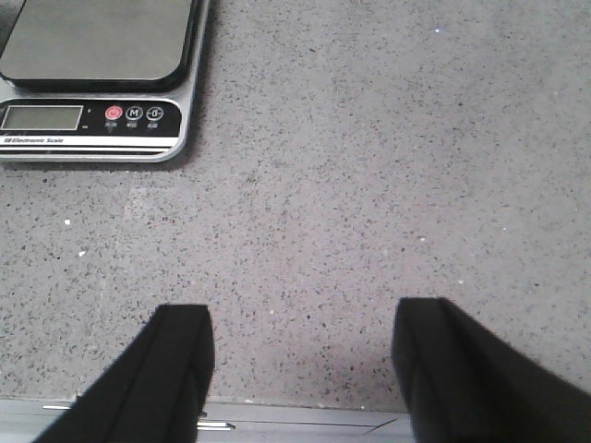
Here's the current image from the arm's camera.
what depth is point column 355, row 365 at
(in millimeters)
260
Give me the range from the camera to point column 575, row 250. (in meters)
0.290
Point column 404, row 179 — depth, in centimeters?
31.9
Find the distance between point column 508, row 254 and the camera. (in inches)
11.4
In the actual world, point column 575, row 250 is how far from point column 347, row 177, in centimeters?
15.1
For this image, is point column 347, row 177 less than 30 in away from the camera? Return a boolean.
true
